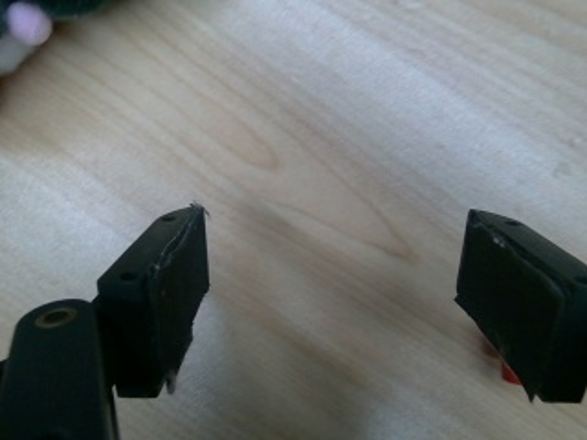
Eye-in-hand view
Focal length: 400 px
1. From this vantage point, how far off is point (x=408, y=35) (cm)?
about 12.0 cm
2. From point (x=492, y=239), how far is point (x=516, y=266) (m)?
about 0.009 m
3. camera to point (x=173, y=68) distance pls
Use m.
about 0.121 m
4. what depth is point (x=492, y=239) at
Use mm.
about 81 mm
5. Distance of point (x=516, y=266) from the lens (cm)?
about 7.4 cm
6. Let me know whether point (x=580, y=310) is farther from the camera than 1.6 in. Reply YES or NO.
YES
